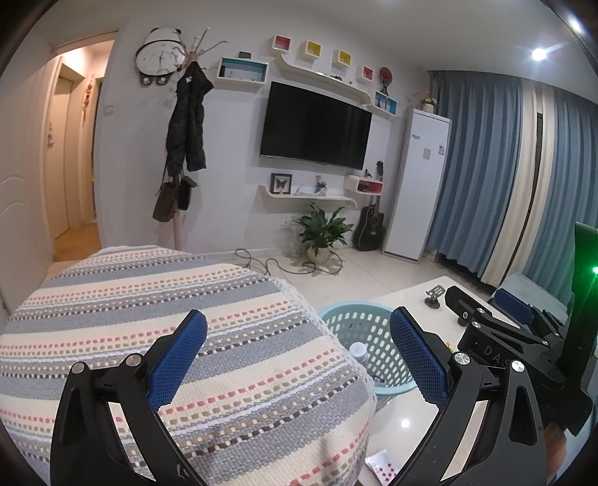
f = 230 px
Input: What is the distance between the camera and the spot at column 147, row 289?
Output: Its depth is about 33.4 cm.
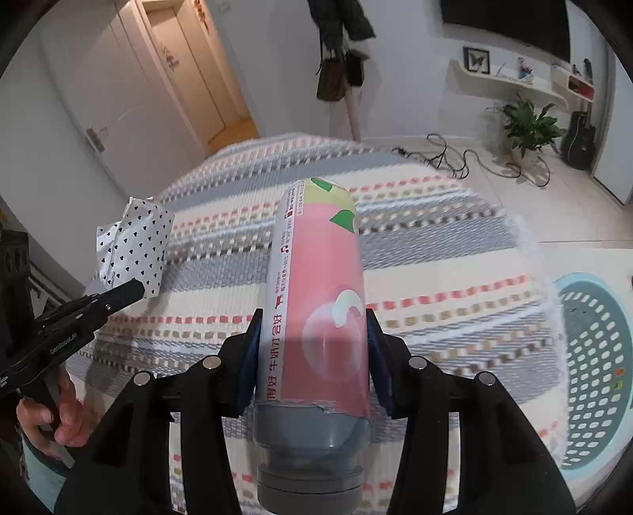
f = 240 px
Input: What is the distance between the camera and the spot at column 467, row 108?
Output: Its depth is about 117.2 cm.
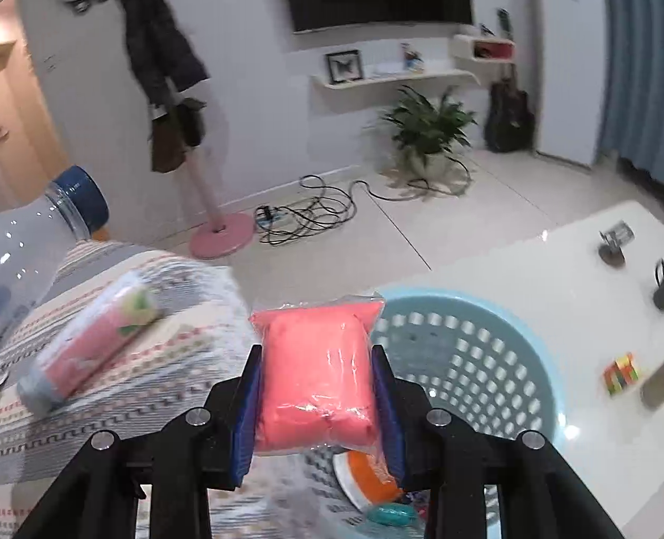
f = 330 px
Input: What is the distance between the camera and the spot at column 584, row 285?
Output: Its depth is about 59.5 cm.
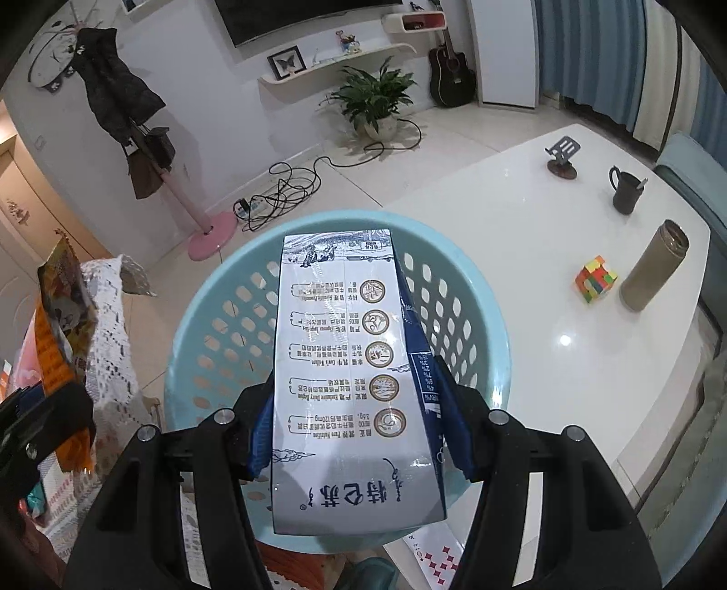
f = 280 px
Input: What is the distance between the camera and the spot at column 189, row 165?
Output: Its depth is about 127.4 cm.
